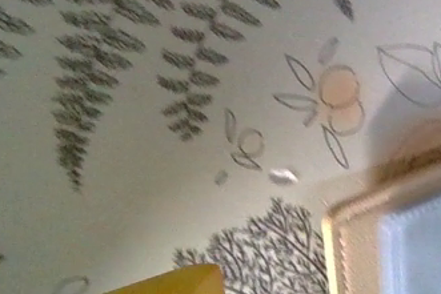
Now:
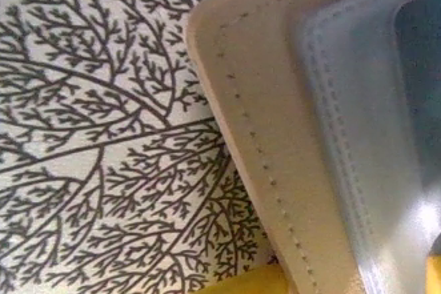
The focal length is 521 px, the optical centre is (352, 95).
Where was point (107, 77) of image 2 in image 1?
[239, 288]
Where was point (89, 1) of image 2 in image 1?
[238, 249]
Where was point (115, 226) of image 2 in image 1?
out of view
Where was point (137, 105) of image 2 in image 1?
out of view
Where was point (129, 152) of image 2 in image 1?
out of view
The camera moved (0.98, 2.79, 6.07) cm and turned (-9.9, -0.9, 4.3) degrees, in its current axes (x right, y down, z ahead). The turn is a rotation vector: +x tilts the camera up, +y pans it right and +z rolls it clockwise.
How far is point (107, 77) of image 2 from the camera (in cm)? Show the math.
In image 1: (239, 288)
Lens distortion: small
Without the rotation = (239, 288) rotated by (9.9, 0.9, -4.3) degrees = (263, 198)
Disparity in x = 263 − 107 = 156 px
Pixels from centre = 263 − 352 = -89 px
Depth = (focal length × move right − pixels from centre × move ahead) ÷ disparity = (521 × 0.98 − (-89) × 6.07) ÷ 156 = (510.58 − (-540.23)) ÷ 156 = 1050.81 ÷ 156 = 6.7 cm
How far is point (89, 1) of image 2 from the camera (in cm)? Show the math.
In image 1: (238, 249)
Lens distortion: small
Without the rotation = (238, 249) rotated by (9.9, 0.9, -4.3) degrees = (259, 162)
Disparity in x = 259 − 89 = 170 px
Pixels from centre = 259 − 352 = -93 px
Depth = (focal length × move right − pixels from centre × move ahead) ÷ disparity = (521 × 0.98 − (-93) × 6.07) ÷ 170 = (510.58 − (-564.51)) ÷ 170 = 1075.09 ÷ 170 = 6.3 cm
